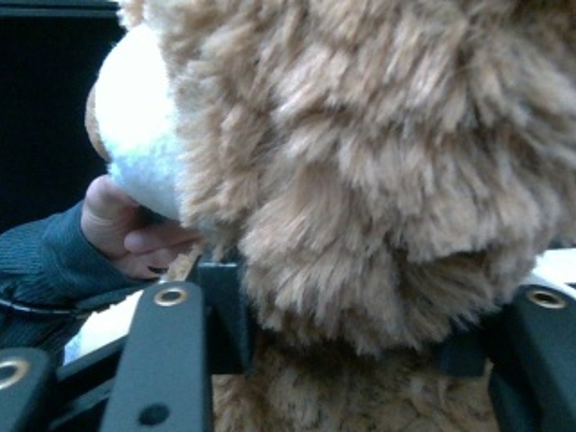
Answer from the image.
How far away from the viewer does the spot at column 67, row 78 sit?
Close to 96.8 cm.
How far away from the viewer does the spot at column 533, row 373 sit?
Close to 6.0 cm.
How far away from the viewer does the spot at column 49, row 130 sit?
Close to 99.0 cm.
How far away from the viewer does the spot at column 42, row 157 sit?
Close to 100.3 cm.
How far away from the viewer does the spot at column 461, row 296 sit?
Close to 6.7 cm.
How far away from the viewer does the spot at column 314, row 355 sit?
Close to 8.3 cm.
